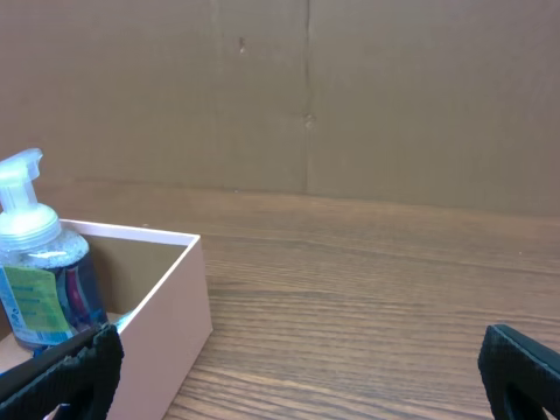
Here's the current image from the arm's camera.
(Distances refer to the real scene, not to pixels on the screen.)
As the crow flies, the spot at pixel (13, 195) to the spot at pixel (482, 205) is 59.8 cm.
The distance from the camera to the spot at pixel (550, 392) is 6.7 cm.
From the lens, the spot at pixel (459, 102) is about 52.9 cm away.
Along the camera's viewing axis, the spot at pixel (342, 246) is 49.4 cm out.
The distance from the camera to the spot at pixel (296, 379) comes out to 31.0 cm.
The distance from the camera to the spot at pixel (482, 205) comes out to 58.5 cm.
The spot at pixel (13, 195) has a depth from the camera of 28.6 cm.
